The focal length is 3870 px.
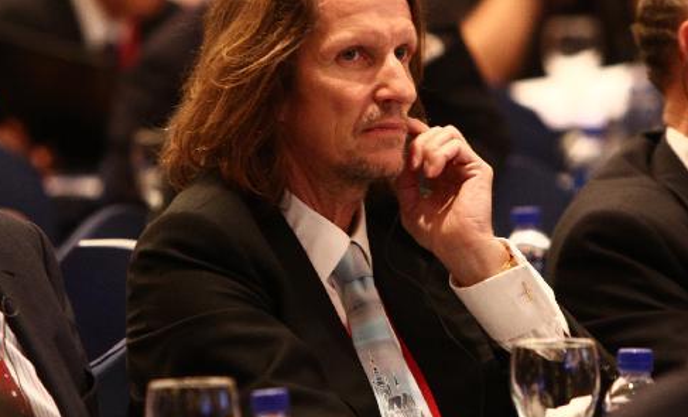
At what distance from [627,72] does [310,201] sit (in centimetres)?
736

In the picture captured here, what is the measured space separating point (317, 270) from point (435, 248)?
32 centimetres

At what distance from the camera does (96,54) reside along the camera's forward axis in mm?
13909

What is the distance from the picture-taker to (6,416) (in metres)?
2.66

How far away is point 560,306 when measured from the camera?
6905mm

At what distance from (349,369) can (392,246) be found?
60cm

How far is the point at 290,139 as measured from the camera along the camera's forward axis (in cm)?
669

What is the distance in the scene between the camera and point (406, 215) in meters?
6.87

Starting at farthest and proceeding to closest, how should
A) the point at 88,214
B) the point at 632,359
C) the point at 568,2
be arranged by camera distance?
the point at 568,2
the point at 88,214
the point at 632,359

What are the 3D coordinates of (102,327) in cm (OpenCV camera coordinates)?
(-48, 24, 773)

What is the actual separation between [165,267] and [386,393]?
438 mm

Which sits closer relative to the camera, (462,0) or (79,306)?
(79,306)

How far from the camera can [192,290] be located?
6.21 m

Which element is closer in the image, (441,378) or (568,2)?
(441,378)

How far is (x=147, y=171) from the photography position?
1095 centimetres

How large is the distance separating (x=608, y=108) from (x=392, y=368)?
6855 millimetres

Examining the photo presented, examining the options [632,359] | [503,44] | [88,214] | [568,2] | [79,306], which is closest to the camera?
[632,359]

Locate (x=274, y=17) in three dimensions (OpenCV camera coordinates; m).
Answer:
(-0.12, -0.33, 6.64)

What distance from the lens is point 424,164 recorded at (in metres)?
6.81

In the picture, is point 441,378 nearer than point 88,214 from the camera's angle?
Yes

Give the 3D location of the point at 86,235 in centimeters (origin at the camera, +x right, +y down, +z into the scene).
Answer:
(-56, 6, 843)

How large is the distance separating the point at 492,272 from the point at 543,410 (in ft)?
4.35

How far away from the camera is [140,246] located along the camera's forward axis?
6.43 m
